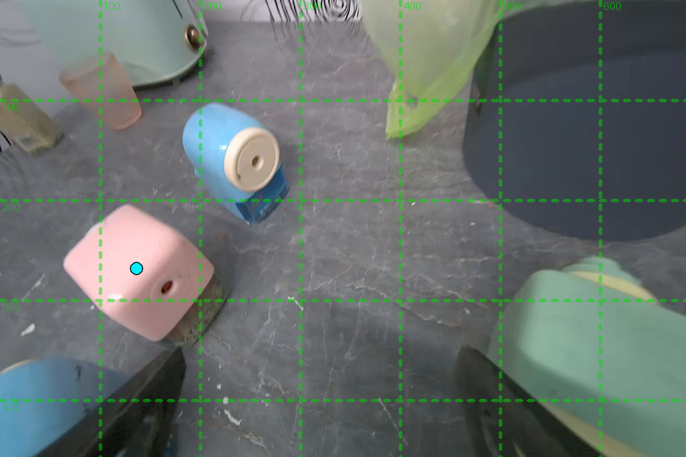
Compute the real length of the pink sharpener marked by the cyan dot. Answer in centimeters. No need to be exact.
~8 cm
